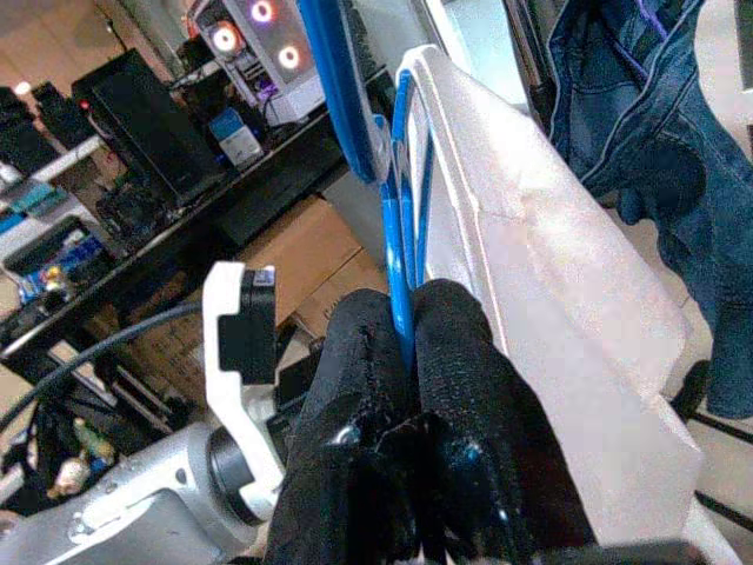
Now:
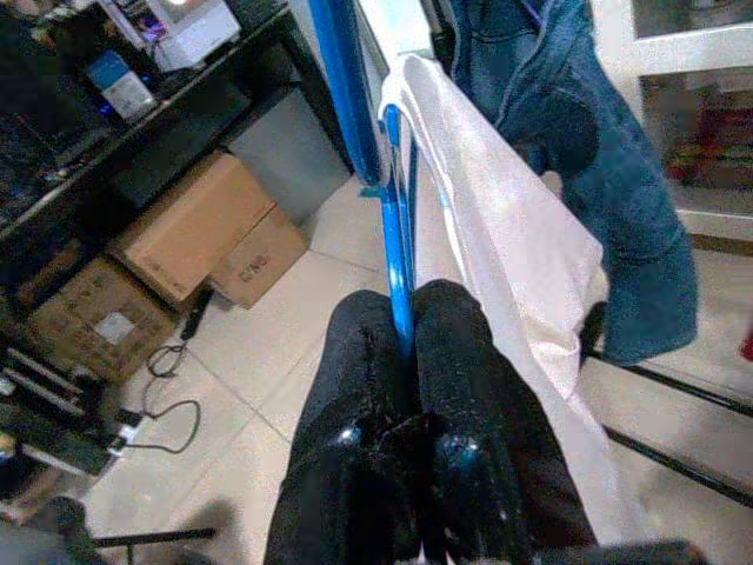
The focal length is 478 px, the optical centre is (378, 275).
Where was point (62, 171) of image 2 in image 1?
[181, 209]
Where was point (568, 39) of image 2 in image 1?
[676, 85]
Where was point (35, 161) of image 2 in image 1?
[160, 201]
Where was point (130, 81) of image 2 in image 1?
[243, 134]
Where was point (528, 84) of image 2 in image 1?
[632, 128]
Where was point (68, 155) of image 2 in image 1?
[187, 197]
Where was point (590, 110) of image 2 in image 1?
[696, 151]
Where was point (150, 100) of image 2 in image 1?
[258, 150]
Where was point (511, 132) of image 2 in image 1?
[609, 176]
